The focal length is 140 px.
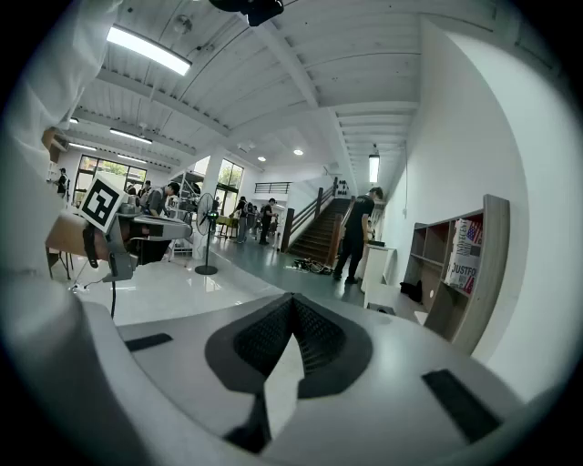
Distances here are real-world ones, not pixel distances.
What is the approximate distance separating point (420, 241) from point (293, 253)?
3.277m

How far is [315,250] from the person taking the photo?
154.94 inches

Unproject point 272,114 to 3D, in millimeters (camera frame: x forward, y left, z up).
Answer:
(1856, 355, 1890)

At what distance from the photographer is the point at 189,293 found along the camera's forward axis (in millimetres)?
1537

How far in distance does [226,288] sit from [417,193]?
9.687 ft

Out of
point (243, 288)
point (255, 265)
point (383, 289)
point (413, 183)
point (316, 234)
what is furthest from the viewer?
point (316, 234)

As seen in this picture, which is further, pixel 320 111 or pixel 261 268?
pixel 261 268

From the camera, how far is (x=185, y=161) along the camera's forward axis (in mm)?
4050

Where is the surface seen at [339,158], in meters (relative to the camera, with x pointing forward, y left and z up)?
(2.724, -0.967, 1.539)

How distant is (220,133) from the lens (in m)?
2.349

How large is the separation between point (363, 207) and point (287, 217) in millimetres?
2281

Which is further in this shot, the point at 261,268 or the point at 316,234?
the point at 316,234

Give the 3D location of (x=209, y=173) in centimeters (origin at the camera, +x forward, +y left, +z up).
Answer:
(271.3, 190.9, 127.7)

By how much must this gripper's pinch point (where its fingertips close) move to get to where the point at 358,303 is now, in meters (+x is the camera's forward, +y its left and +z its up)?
(1.529, -0.866, -0.940)

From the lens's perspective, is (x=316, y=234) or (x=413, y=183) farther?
(x=316, y=234)

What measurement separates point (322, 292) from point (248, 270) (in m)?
1.221

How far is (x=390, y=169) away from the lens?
2.812 metres

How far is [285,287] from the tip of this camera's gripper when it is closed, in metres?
1.893

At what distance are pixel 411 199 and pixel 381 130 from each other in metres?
1.266

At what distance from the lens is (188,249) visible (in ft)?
9.464

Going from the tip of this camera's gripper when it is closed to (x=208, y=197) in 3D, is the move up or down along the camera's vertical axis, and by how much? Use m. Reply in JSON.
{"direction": "up", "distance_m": 0.680}

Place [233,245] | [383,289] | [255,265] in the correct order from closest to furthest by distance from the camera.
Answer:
[383,289] < [255,265] < [233,245]

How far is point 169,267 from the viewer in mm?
2029

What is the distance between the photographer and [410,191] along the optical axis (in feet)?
5.270

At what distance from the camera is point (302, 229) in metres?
4.787

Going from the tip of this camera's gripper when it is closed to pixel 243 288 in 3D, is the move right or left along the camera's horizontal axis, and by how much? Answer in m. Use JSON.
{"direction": "left", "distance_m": 0.818}

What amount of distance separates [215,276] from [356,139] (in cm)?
364.3
